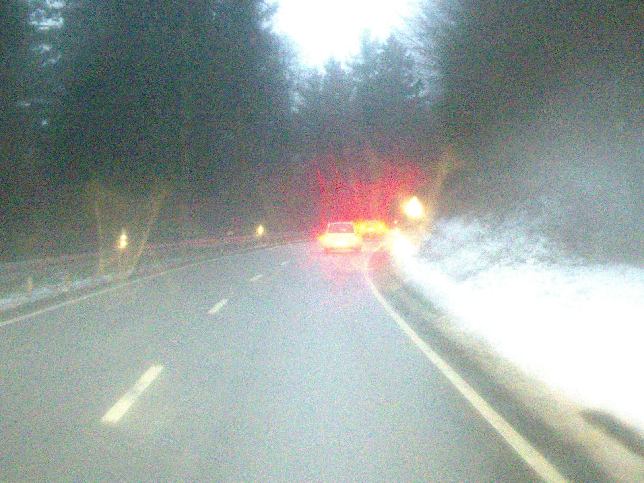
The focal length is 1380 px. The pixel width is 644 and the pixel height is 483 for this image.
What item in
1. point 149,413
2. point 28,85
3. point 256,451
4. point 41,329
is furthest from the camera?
point 28,85

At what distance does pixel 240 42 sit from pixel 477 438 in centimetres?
5160

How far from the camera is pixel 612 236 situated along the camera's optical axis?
28.7 m

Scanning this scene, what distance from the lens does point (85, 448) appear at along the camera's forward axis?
9.23 meters

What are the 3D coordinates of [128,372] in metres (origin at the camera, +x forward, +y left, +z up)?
(13.79, 1.94, -1.30)

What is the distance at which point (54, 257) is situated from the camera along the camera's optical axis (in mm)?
43500

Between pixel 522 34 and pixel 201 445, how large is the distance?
2789cm

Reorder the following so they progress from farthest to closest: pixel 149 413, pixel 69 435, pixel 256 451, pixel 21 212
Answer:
1. pixel 21 212
2. pixel 149 413
3. pixel 69 435
4. pixel 256 451

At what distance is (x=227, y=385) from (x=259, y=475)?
426 centimetres

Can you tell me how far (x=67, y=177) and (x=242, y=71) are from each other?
18528 mm

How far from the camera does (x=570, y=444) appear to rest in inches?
379

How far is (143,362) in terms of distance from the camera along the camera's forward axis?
15066 millimetres

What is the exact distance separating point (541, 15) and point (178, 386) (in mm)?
24018

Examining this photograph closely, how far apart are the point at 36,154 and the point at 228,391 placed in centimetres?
3213

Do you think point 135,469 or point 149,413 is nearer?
point 135,469

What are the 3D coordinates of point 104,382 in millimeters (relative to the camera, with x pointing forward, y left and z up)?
(13087, 2071, -1333)

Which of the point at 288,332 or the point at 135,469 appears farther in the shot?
the point at 288,332

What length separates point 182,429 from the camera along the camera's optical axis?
402 inches

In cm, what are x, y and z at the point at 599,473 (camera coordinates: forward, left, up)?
(869, -174, -144)

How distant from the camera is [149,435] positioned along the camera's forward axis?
32.4ft

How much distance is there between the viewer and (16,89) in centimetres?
3897

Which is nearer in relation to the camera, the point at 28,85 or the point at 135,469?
the point at 135,469

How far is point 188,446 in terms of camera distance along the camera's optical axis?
938 cm
